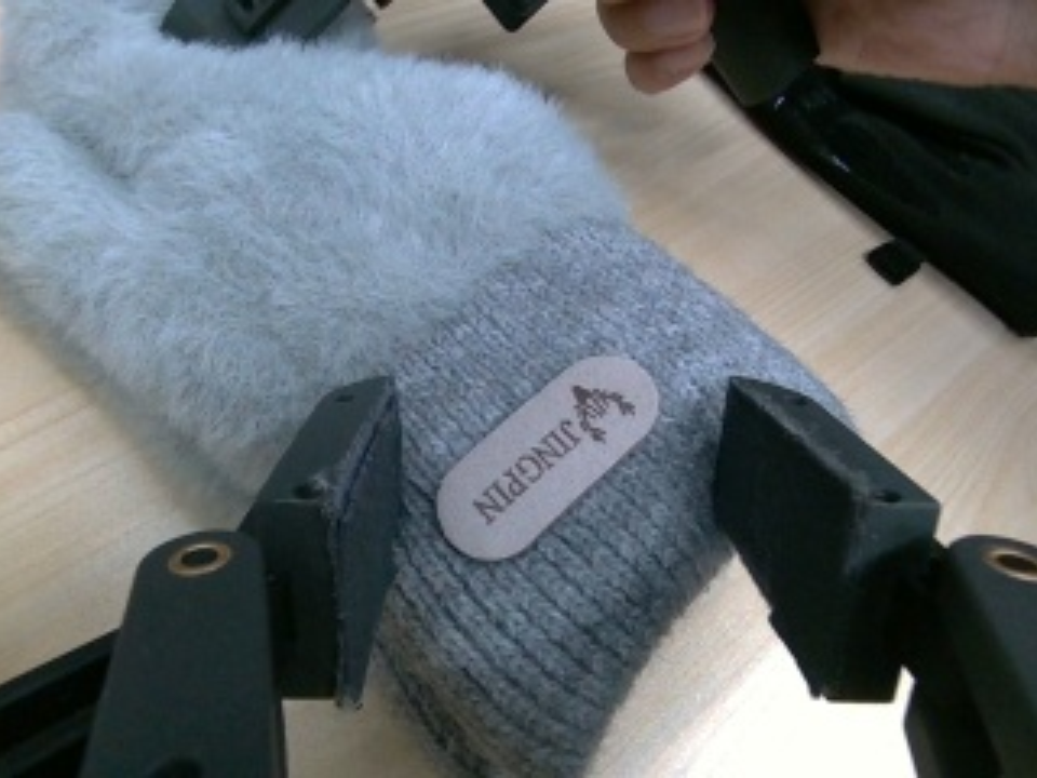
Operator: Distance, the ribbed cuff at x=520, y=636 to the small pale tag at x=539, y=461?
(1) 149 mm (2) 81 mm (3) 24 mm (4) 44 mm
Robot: 3
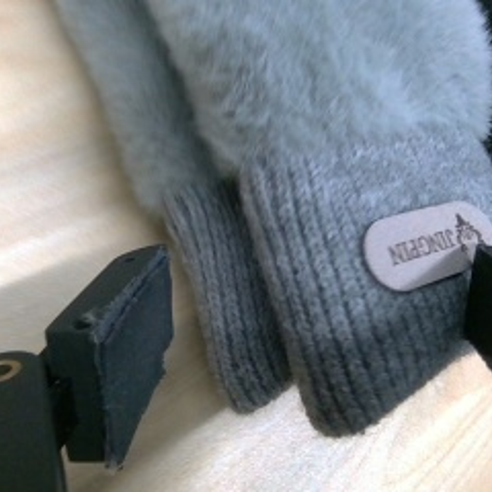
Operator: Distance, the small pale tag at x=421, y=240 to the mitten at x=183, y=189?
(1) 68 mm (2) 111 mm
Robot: 1
